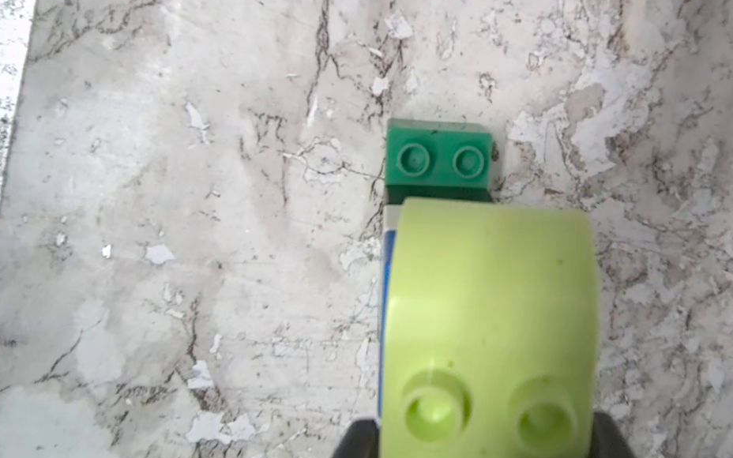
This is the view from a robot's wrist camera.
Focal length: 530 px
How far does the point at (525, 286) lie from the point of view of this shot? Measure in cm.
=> 7.6cm
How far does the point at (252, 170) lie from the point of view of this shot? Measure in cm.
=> 17.8cm
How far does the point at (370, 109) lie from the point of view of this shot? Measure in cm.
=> 17.1cm
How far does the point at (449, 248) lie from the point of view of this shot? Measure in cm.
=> 8.1cm
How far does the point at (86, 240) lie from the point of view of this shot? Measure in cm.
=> 18.6cm
